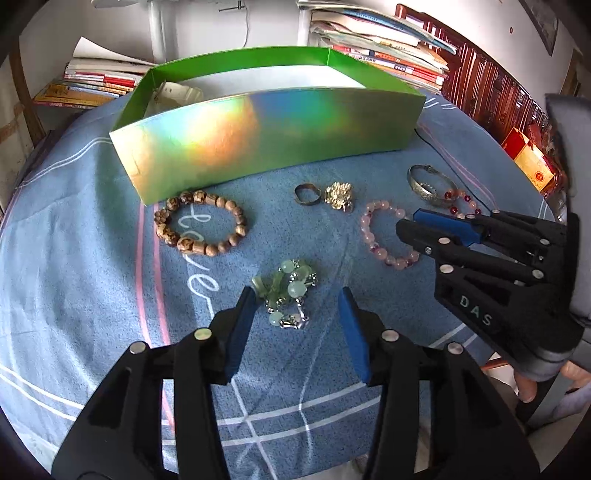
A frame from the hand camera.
A grasp on the gold charm requires a jaw opening of about 0.022 m.
The camera is separated from the green holographic box by 0.136 m.
Judging by eye, the gold charm is 0.165 m from the camera.
